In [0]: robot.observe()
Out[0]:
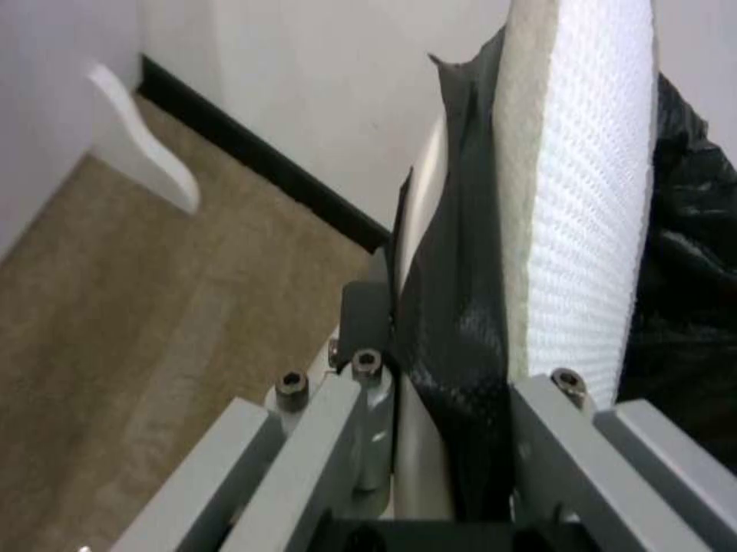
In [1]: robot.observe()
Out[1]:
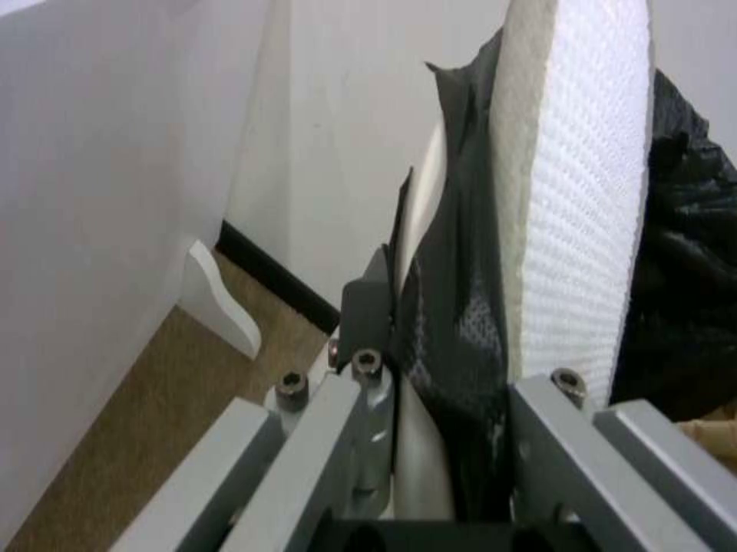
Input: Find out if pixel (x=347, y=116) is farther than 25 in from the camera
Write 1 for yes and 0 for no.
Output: 0
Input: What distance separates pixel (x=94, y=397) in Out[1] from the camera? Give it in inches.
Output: 16.6
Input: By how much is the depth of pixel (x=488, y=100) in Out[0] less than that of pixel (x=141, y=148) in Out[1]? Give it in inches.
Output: 7.3
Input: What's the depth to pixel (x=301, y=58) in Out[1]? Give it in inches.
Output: 17.7
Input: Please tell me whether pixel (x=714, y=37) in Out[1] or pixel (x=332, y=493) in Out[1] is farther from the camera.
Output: pixel (x=714, y=37) in Out[1]
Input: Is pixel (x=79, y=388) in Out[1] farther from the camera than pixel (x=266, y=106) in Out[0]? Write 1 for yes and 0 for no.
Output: 0
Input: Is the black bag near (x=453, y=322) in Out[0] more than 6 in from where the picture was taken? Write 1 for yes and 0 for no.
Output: 0
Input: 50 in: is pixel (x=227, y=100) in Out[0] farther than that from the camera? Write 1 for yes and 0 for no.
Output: 0
